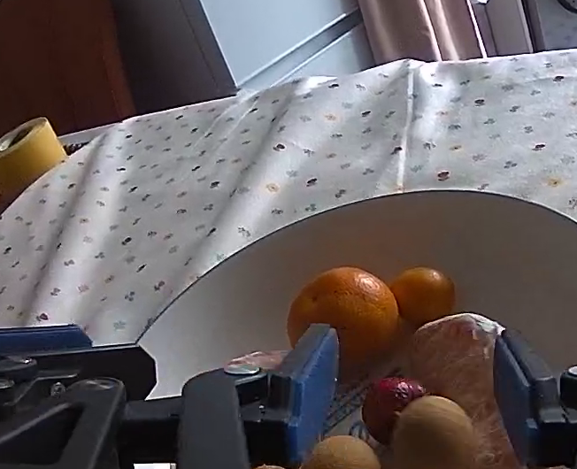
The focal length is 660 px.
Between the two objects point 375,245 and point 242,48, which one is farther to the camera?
point 242,48

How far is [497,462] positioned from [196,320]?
15.0 centimetres

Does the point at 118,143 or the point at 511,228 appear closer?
the point at 511,228

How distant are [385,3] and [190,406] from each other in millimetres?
1237

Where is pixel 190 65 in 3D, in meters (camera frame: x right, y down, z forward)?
(-0.175, -0.289, 1.115)

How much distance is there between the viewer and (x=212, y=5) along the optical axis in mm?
1025

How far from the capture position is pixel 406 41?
1.250 metres

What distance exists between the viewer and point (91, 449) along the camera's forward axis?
78 millimetres

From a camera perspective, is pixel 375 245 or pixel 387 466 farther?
pixel 375 245

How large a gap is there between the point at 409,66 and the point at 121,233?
0.255m

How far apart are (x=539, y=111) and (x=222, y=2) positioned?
2.535 feet

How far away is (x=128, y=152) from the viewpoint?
576 millimetres

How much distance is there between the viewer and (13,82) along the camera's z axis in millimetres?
1223

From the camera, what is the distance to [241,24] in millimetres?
1069

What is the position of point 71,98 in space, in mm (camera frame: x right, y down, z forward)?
(-404, -238, 1148)

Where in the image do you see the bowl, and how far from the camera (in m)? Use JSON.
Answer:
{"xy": [534, 237], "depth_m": 0.239}

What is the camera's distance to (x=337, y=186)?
1.286 ft

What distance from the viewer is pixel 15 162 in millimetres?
585
